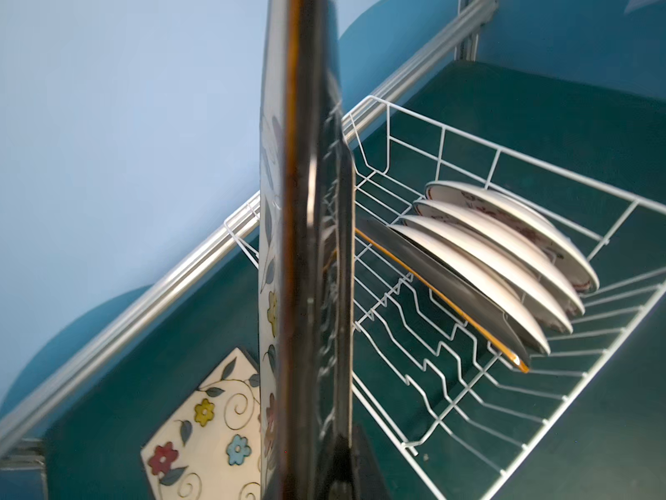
How far does the spot at pixel (557, 38) lie from the point of view of this shot (centimeters)? Use a full sentence.
In this image, the depth of the spot at pixel (557, 38) is roughly 58.4 centimetres.
What is the distance between the camera and the spot at pixel (133, 323) (centimeters)? Use a full sentence.
Along the camera's viewing axis, the spot at pixel (133, 323) is 42.8 centimetres out.
Which is more close to camera, the spot at pixel (314, 478) or the spot at pixel (512, 77)? Use a full sentence.
The nearer to the camera, of the spot at pixel (314, 478) and the spot at pixel (512, 77), is the spot at pixel (314, 478).
Need depth of the spot at pixel (504, 399) from the camera. Measure in centimeters. Use a full sentence.
In camera coordinates, the spot at pixel (504, 399) has a depth of 32.1 centimetres.
